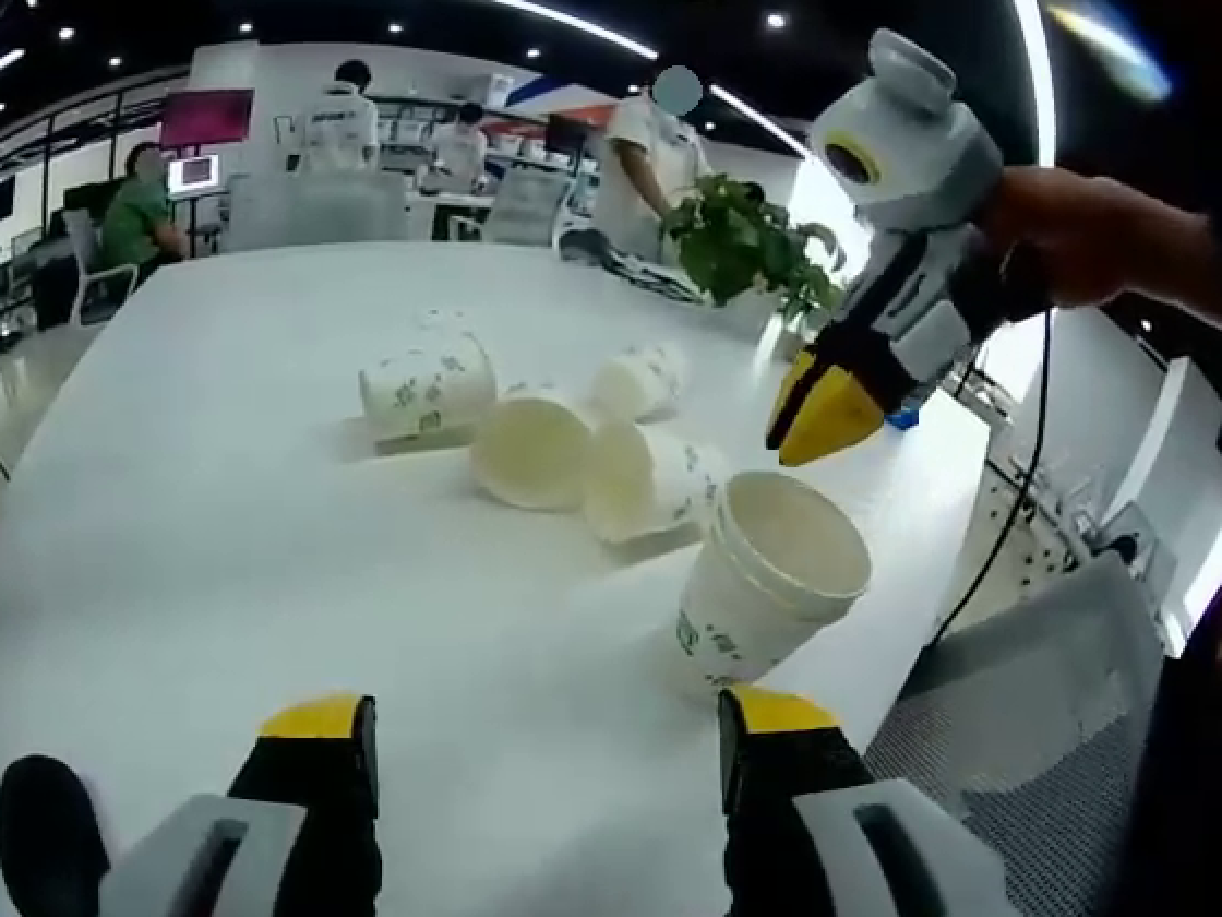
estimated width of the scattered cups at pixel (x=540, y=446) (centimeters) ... 6.6
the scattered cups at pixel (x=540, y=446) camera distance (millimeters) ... 275
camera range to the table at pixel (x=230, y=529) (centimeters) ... 22.7
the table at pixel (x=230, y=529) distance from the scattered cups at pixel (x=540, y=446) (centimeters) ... 19.6
